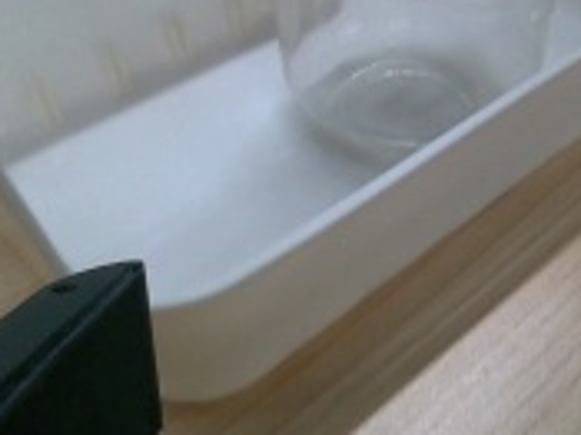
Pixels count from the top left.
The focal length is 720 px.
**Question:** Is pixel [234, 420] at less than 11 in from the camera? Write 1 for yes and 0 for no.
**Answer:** 1

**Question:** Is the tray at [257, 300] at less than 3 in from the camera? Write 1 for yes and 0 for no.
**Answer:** 0

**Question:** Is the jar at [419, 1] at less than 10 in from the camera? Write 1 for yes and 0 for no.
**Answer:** 1

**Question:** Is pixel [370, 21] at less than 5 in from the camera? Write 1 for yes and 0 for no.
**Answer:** 0

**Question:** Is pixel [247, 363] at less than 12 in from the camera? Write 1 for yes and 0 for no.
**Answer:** 1

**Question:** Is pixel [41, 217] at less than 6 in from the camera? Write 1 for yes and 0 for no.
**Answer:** 0

